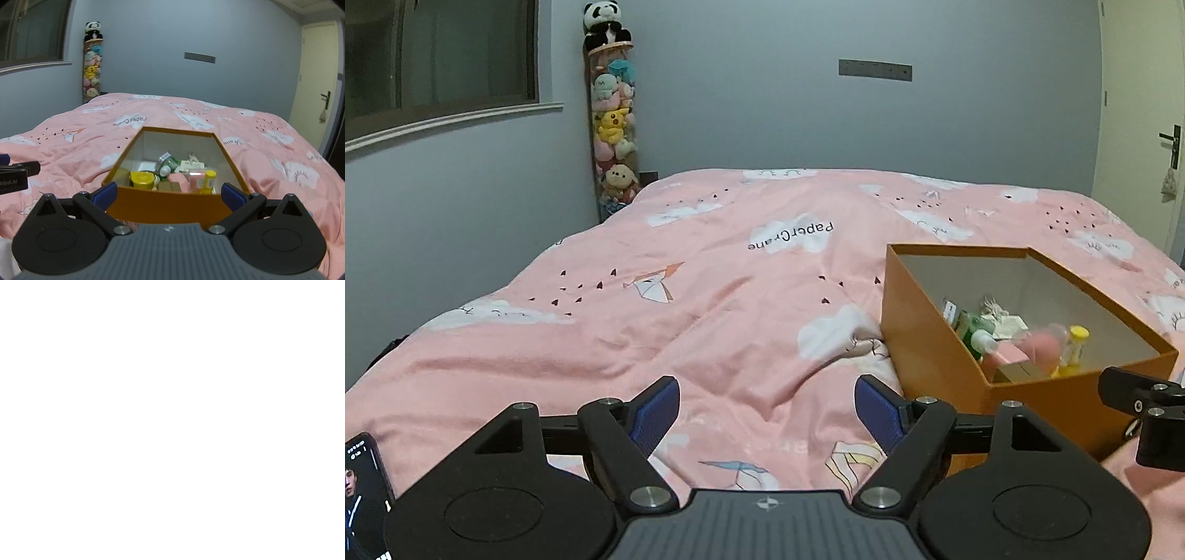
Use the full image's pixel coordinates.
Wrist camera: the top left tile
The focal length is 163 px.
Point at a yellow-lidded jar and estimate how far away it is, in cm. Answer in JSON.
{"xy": [142, 179], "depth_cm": 34.0}
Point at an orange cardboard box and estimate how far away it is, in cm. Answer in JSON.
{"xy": [168, 205], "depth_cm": 20.8}
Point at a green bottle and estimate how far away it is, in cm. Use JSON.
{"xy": [170, 164], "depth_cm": 38.8}
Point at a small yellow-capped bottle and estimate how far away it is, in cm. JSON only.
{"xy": [210, 179], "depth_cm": 31.3}
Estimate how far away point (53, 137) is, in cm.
56.5
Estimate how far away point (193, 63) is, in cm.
198.1
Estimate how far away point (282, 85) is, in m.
1.934
